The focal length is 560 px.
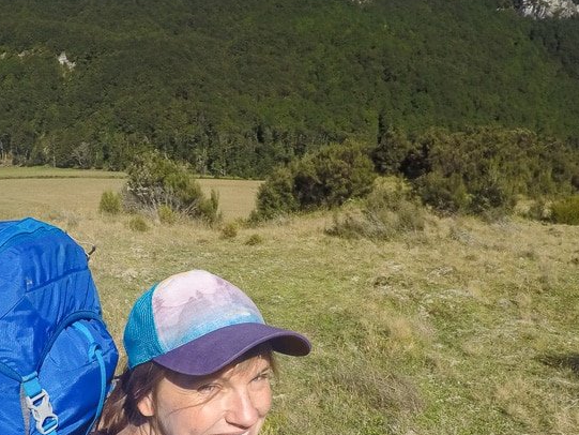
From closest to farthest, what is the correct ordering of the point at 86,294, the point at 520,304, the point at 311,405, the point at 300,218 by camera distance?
the point at 86,294
the point at 311,405
the point at 520,304
the point at 300,218

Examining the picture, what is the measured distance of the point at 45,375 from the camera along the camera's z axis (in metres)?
1.52

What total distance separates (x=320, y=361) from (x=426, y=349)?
1292 mm

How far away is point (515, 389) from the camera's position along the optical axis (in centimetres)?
555

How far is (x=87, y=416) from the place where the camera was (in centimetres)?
157

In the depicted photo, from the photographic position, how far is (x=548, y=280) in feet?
31.6

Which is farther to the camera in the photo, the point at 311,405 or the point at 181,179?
the point at 181,179

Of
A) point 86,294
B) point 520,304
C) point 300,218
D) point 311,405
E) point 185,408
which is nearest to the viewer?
point 185,408

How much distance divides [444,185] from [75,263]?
1884 centimetres

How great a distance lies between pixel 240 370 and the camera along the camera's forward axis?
157cm

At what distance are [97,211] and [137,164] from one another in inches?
99.1

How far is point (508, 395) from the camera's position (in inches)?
214

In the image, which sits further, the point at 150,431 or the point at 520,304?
the point at 520,304

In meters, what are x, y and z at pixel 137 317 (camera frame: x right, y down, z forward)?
(-0.45, 0.30, 1.59)

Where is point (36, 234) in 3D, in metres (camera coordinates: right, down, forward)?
(-0.80, 0.06, 1.71)

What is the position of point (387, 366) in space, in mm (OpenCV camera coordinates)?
(1064, 1669, 6120)

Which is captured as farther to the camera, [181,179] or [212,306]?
[181,179]

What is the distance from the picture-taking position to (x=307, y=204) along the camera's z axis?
2164 centimetres

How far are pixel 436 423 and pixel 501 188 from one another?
50.0ft

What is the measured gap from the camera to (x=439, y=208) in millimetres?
19292

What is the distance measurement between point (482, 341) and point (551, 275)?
3.56 metres

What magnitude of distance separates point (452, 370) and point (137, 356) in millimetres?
5216

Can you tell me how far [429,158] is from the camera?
22442mm
